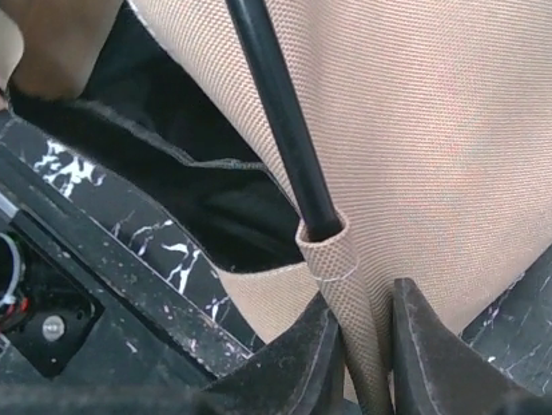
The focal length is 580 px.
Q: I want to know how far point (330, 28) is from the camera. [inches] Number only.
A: 5.1
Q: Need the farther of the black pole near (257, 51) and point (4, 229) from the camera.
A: point (4, 229)
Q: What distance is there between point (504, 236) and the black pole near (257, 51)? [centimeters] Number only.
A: 10.0
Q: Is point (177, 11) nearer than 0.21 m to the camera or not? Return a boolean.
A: true
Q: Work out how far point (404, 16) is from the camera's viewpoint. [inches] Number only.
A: 5.5
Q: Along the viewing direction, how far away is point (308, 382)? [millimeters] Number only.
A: 83
